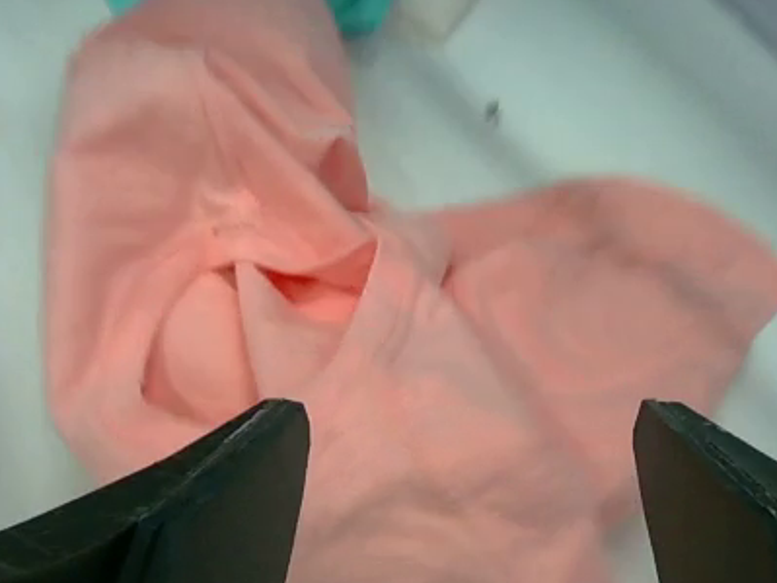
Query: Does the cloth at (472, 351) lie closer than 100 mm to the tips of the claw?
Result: no
